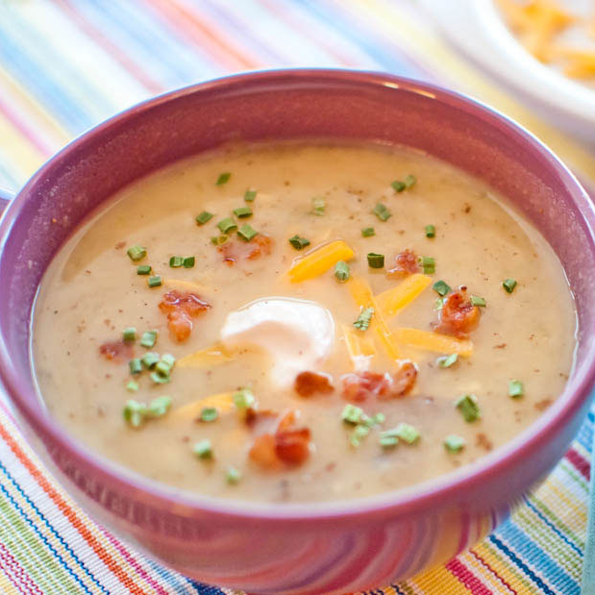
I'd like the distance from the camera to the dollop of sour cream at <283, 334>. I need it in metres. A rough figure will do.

0.29

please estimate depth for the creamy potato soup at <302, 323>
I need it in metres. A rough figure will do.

0.29

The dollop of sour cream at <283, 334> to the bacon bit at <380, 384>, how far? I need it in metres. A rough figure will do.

0.02

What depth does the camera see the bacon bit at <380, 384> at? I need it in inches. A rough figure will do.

11

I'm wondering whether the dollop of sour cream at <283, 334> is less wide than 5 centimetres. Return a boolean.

true

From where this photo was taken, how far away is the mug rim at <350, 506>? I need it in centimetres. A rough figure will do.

24

